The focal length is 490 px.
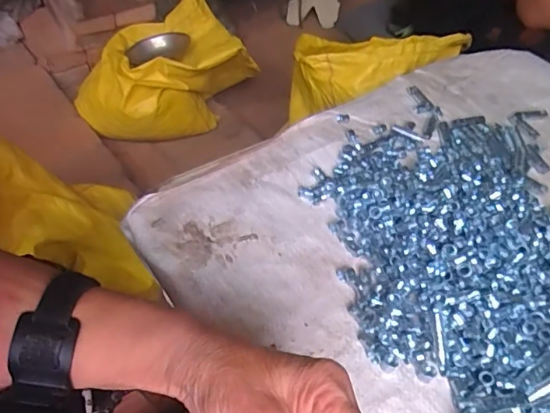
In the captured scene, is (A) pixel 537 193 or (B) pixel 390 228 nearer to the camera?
(B) pixel 390 228

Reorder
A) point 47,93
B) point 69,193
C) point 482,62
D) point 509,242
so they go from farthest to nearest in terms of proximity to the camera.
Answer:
point 47,93, point 482,62, point 69,193, point 509,242

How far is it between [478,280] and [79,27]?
1.229 m

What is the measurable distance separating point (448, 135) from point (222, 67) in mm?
762

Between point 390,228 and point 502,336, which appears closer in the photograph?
point 502,336

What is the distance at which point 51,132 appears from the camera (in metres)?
1.232

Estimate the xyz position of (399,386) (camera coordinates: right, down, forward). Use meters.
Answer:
(0.094, 0.138, 0.390)

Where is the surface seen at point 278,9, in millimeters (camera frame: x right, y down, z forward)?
(10, -734, 1834)

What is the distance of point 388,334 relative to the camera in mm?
406

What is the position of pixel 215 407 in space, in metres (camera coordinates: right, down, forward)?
(-0.030, 0.101, 0.246)

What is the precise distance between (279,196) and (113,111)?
781 millimetres

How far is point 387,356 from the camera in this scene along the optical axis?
39.7 centimetres

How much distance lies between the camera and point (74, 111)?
1259 mm

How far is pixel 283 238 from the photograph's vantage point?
1.530 ft

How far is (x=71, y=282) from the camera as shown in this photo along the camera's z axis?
0.294 meters

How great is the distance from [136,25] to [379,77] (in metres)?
0.804

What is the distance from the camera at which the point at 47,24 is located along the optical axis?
1333 millimetres

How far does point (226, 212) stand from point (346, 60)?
0.400 meters

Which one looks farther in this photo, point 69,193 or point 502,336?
point 69,193

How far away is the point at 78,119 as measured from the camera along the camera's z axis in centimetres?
125.3

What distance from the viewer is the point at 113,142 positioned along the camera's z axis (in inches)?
49.20

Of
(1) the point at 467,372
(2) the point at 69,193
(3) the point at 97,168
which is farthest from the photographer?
(3) the point at 97,168

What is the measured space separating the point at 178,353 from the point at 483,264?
0.946 feet
